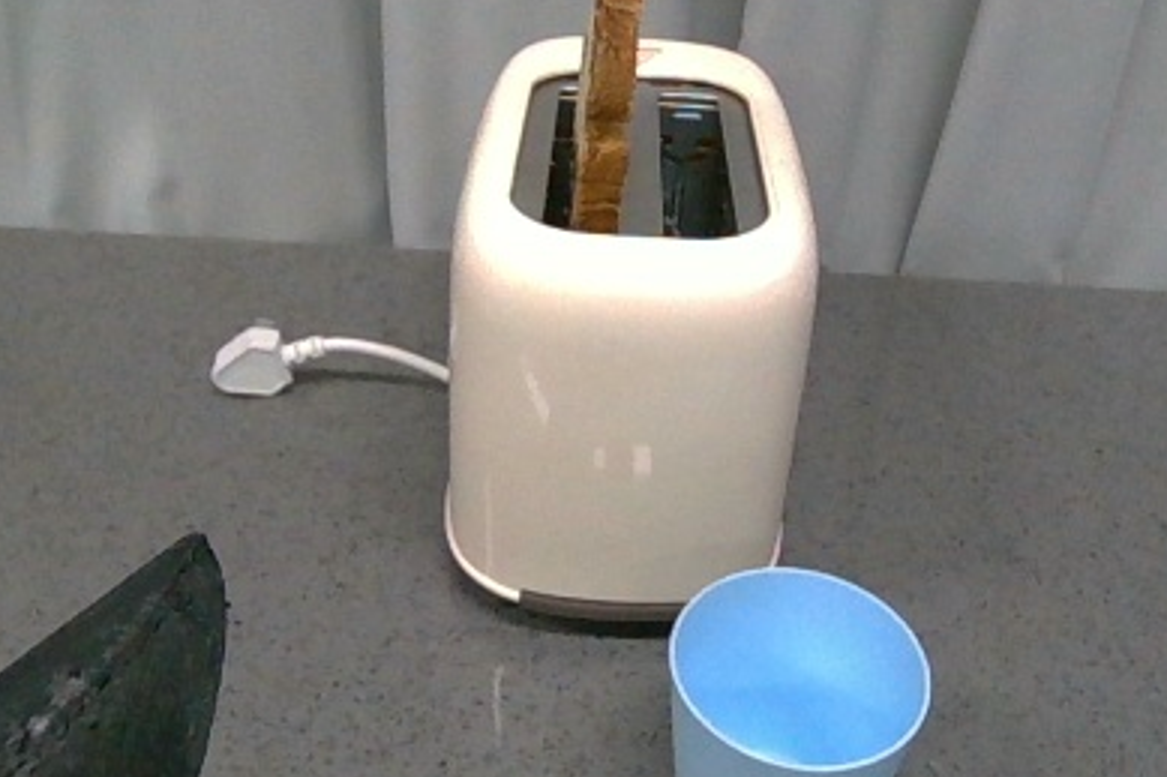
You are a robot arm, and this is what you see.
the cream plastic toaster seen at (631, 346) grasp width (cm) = 12
